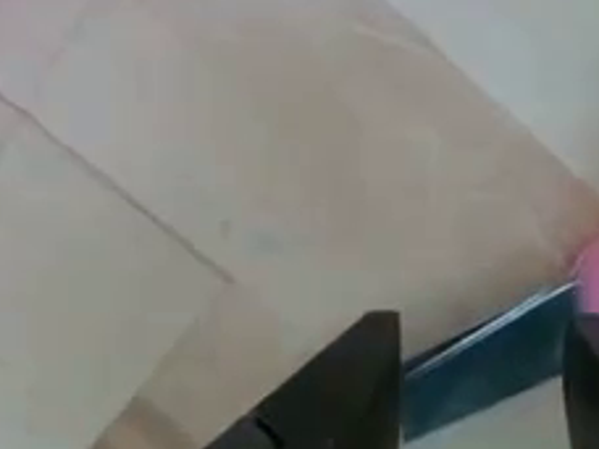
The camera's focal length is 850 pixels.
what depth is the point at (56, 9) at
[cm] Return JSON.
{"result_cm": 11.8}
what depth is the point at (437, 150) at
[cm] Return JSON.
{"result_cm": 12.3}
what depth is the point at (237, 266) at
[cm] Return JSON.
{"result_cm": 12.4}
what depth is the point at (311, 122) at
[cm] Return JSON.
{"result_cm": 12.1}
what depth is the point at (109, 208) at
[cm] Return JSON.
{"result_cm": 12.2}
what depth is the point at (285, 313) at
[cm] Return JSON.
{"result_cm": 12.5}
